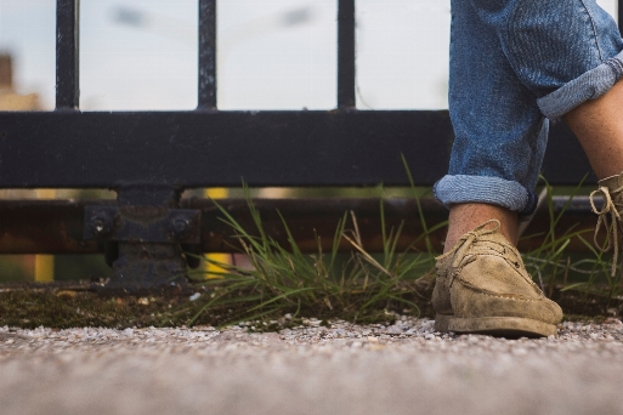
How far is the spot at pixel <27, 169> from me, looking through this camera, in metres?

approximately 1.441 m

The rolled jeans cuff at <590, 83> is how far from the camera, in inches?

approximately 41.9 in

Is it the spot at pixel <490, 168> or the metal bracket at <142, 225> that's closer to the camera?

the spot at pixel <490, 168>

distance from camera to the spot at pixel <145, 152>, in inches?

approximately 56.7 in

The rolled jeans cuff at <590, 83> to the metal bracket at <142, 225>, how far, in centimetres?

approximately 62.5 cm

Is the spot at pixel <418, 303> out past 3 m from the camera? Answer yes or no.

no

